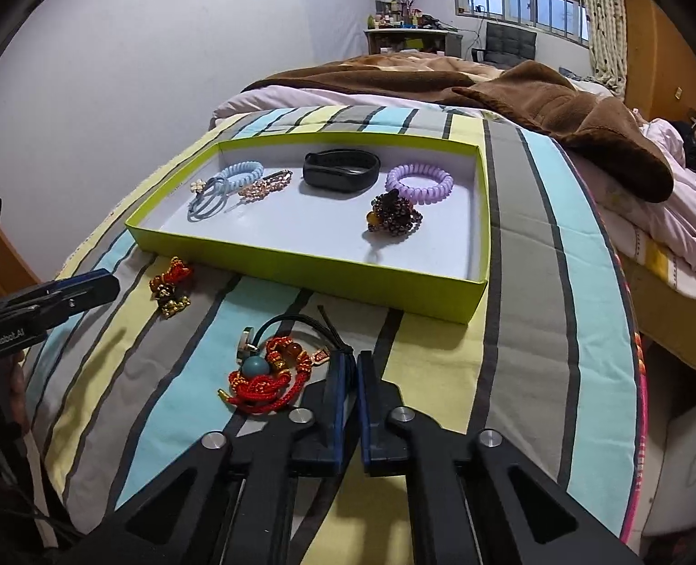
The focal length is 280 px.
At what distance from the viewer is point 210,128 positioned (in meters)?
0.705

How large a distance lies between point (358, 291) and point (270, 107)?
0.674 m

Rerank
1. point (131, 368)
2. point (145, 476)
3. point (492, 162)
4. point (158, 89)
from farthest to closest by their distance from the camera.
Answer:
point (158, 89) > point (492, 162) > point (131, 368) > point (145, 476)

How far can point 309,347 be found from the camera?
0.136m

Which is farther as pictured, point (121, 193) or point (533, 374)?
point (121, 193)

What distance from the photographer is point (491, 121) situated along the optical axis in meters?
0.318

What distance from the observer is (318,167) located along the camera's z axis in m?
0.211

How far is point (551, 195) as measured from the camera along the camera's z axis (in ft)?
0.639

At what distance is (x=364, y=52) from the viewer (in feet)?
5.981

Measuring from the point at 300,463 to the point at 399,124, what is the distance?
14.16 inches

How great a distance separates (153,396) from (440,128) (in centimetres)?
38.7

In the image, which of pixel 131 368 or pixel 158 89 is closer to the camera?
pixel 131 368

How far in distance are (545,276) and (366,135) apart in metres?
0.184

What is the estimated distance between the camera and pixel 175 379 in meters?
0.129

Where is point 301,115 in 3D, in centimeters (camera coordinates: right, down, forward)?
(-7.1, -25.8, 37.4)

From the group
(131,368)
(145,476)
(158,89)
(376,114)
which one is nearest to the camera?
(145,476)

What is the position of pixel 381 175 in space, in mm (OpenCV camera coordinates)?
(28, -91, 227)

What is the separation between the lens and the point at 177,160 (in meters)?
0.352

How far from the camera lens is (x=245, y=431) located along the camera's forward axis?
0.361 ft

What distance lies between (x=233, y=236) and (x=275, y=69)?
1.732 metres

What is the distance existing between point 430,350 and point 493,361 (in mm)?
32

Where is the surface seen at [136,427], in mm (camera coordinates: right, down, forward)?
(-120, 81, 108)
